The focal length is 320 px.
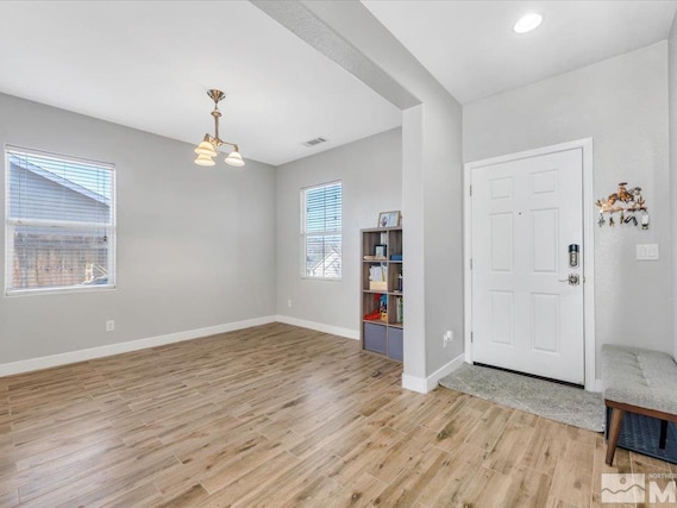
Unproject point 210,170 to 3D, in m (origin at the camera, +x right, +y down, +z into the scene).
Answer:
(-1.89, -1.23, 4.77)

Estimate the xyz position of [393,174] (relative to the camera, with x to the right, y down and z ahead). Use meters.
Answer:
(0.71, -1.03, 4.13)

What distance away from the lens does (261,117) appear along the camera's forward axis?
370 cm

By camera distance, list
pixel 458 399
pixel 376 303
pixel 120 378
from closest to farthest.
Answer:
pixel 458 399 → pixel 120 378 → pixel 376 303

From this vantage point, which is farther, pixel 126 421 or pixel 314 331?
pixel 314 331

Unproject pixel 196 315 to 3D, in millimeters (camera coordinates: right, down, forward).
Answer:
(-2010, 880, 4608)

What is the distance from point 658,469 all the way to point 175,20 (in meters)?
4.01

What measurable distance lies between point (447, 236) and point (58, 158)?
4245mm

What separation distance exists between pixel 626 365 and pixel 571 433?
56 cm

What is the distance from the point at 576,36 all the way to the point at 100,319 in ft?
17.3

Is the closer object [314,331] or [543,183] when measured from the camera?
[543,183]

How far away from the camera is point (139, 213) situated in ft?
13.5

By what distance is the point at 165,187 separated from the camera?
433cm

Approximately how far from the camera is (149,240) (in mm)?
4177

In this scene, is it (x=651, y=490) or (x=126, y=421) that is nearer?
(x=651, y=490)

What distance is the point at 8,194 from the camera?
10.8 ft

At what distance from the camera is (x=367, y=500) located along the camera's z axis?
1.55m

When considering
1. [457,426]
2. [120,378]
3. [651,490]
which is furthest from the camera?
[120,378]

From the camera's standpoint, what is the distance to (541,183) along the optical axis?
284 centimetres

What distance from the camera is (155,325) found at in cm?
421

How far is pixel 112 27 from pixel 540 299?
4.00m

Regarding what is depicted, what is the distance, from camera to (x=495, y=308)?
3.12 metres

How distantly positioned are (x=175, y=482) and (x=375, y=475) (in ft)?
3.46
